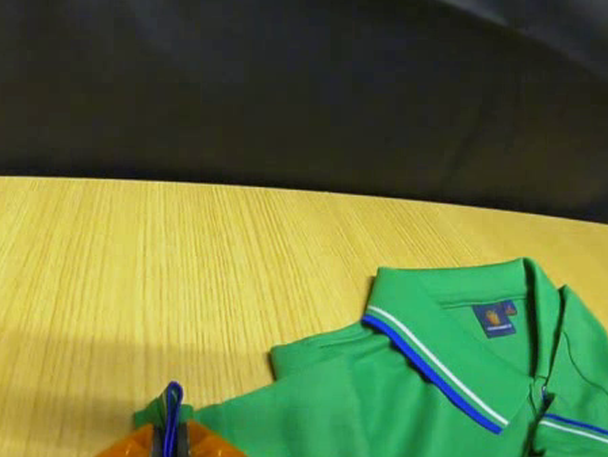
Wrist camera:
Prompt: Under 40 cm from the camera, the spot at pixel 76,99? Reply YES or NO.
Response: YES

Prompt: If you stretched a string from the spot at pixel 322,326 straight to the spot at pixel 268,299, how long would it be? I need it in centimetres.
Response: 3.0 cm

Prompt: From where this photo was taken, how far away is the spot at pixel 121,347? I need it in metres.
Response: 0.158 m

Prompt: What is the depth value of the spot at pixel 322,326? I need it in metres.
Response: 0.203 m

